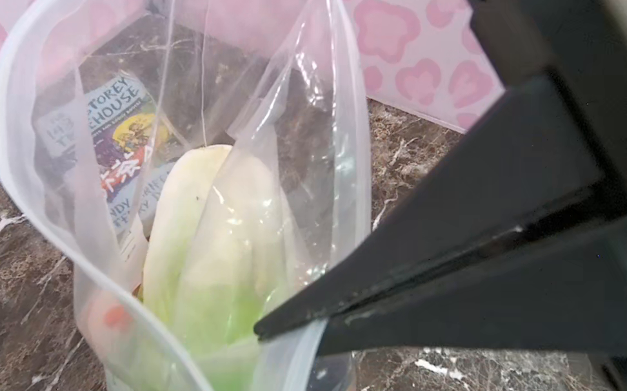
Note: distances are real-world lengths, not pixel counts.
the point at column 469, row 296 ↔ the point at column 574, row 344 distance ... 0.017 m
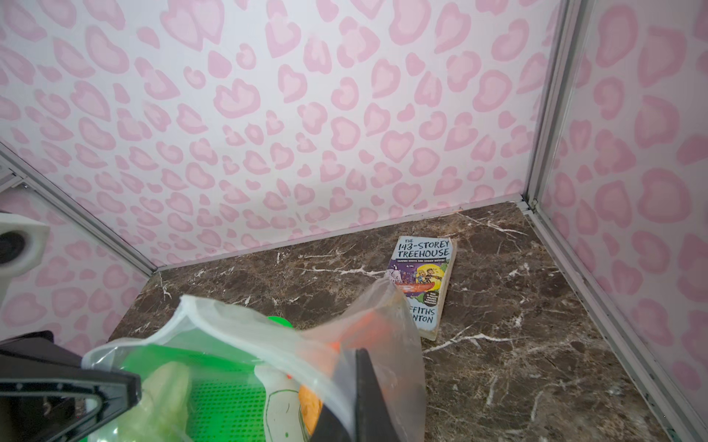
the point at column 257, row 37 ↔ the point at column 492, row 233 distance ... 0.597 m
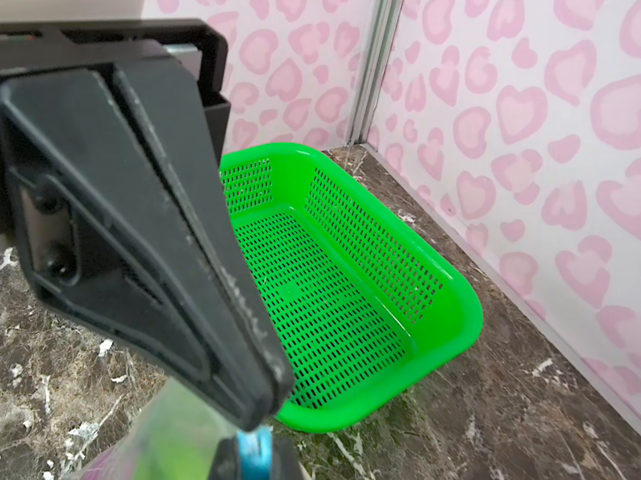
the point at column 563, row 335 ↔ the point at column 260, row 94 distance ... 0.581 m
